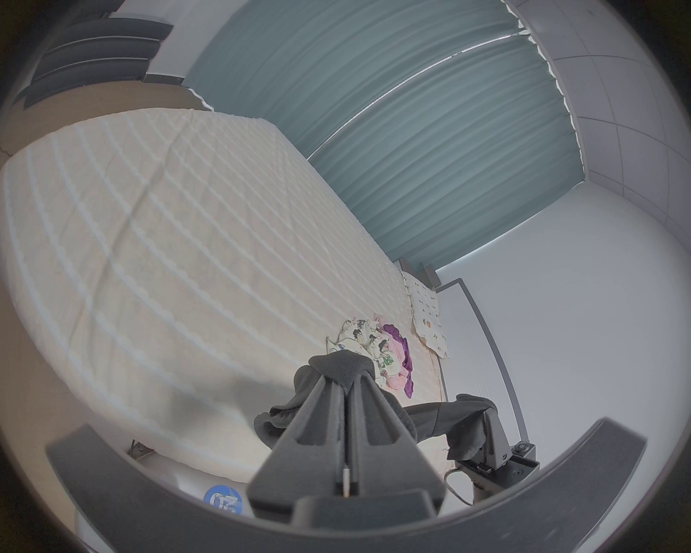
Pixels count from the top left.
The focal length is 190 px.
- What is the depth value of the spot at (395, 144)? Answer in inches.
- About 50.8 inches.
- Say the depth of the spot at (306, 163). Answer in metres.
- Around 1.126 metres.
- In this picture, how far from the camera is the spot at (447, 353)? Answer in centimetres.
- It's roughly 123.6 centimetres from the lens.
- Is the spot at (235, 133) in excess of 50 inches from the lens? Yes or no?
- No.
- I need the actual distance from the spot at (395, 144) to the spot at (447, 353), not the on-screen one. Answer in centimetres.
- About 168.8 centimetres.
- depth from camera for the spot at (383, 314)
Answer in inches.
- 35.5 inches.
